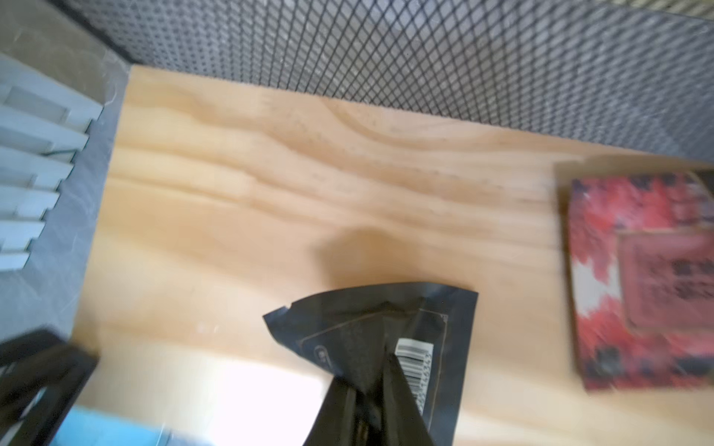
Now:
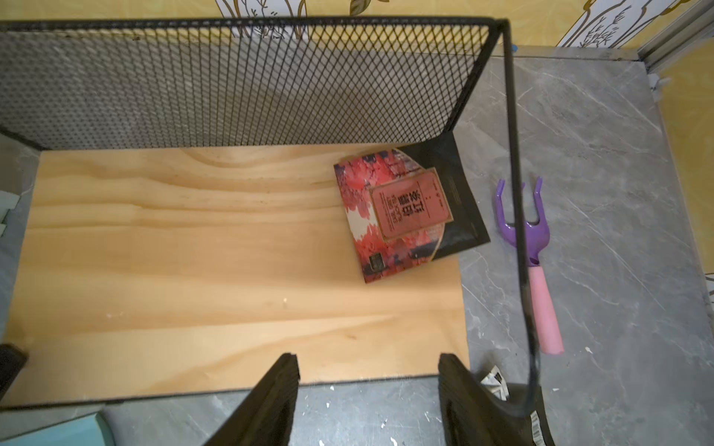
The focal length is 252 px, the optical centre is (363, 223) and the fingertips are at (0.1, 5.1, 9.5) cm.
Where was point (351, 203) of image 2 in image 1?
[583, 251]
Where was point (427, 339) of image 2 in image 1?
out of view
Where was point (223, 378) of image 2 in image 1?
out of view
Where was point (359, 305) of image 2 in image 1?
[563, 420]
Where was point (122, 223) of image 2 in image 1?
[228, 197]
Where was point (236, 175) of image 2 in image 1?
[398, 159]
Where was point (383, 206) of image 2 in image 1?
[638, 269]
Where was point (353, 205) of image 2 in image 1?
[585, 255]
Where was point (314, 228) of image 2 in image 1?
[509, 276]
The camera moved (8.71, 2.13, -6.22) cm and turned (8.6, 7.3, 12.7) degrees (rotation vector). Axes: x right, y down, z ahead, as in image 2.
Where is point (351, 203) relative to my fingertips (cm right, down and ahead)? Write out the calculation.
Match in image 1: (583, 251)
Lens distortion: small
Corrected for the turn = (583, 251) rotated by (-8.6, -7.3, -12.7) degrees = (539, 243)
Parallax in x = 539 - 351 = 188 px
Pixels from centre = 539 - 363 = 176 px
Depth = (focal length * move right - pixels from centre * move ahead) / parallax = (252 * 8.71 - 176 * (-6.22)) / 188 = (2194.92 - (-1094.72)) / 188 = 3289.64 / 188 = 17.5 cm
Right of the camera = (x - centre x) * depth / focal length = (351 - 363) * 17.5 / 252 = -0.8 cm
Down from the camera = (y - centre y) * depth / focal length = (203 - 223) * 17.5 / 252 = -1.4 cm
Offset = (right, down, depth) - fingertips = (-0.8, -1.4, 17.5) - (0.1, 5.1, 9.5) = (-0.9, -6.5, 8.0) cm
Between the fingers? no
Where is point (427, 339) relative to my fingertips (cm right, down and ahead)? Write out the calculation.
Match in image 1: out of view, so can't triangulate
Depth ~ 16.3 cm
Right of the camera ~ 4.1 cm
Down from the camera ~ 7.0 cm
Offset = (right, down, depth) - fingertips = (4.1, 7.0, 16.3) - (0.1, 5.1, 9.5) = (4.0, 1.9, 6.8) cm
Between the fingers? no
